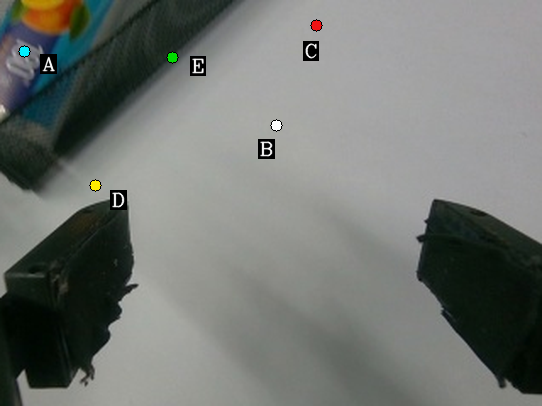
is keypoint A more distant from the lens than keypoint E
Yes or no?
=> no
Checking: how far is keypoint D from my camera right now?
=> 245 mm
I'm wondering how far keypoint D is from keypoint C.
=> 214 mm
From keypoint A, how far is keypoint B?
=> 165 mm
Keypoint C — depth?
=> 304 mm
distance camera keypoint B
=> 255 mm
